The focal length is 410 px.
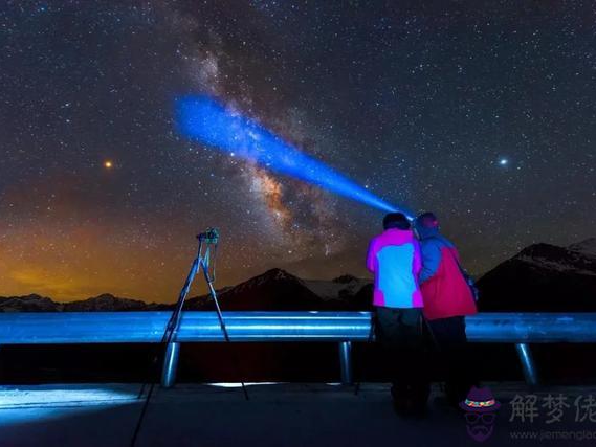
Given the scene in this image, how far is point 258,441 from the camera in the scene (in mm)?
2707

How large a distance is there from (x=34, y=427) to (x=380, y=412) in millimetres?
2595

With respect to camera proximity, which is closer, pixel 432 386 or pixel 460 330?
pixel 460 330

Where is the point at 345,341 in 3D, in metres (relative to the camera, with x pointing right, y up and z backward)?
(0.50, -1.26, -4.34)

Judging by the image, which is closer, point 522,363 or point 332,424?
point 332,424

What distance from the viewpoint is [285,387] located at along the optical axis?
168 inches

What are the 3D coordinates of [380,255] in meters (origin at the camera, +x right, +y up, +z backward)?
(0.74, -0.30, -3.69)

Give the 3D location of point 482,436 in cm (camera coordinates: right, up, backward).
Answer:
(128, -148, -284)

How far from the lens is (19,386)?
424cm

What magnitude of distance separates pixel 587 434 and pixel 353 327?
6.69 ft

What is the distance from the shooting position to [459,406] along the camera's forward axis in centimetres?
341

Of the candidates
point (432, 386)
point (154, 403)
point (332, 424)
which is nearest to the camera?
point (332, 424)

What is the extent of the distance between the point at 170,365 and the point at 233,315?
848 mm

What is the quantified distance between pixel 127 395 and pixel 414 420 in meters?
2.65

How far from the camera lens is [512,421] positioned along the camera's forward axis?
3151mm

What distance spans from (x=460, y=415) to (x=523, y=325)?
151 cm

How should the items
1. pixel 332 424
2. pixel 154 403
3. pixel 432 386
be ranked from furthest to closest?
1. pixel 432 386
2. pixel 154 403
3. pixel 332 424

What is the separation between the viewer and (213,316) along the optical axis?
423 cm

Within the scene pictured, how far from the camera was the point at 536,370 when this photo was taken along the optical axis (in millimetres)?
4415

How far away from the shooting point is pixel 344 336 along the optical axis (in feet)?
13.9

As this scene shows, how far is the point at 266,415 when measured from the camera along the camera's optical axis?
129 inches

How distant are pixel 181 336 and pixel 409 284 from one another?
2289mm

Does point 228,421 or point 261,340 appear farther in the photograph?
point 261,340
